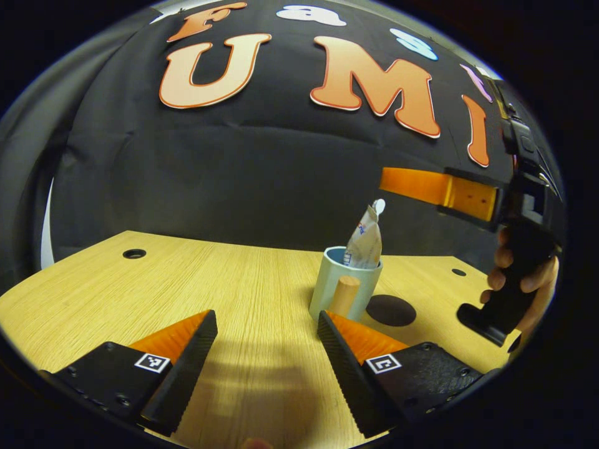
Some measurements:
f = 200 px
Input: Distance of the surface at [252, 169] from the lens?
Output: Its depth is about 45.3cm.
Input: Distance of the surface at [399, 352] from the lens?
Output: Its depth is about 7.0cm.
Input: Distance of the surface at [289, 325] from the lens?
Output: Its depth is about 23.9cm.
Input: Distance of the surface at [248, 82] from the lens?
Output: Its depth is about 36.1cm.
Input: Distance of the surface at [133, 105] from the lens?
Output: Its depth is about 33.7cm.
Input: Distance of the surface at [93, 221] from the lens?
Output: Its depth is about 42.5cm.
